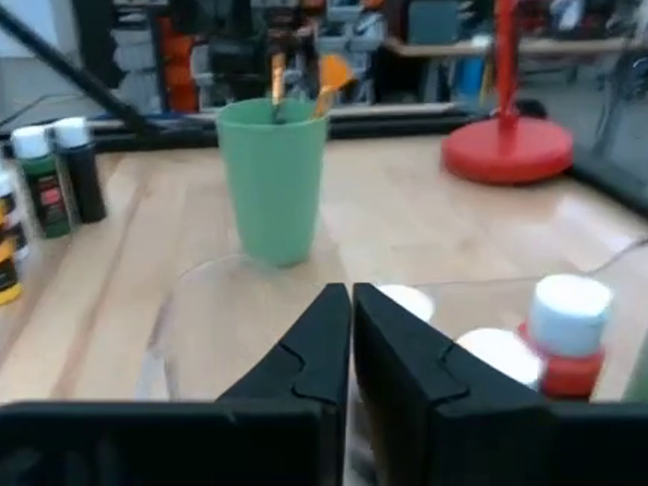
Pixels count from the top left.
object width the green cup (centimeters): 7.0
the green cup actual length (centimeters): 13.0
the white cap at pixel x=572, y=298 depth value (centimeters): 18.8
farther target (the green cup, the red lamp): red lamp
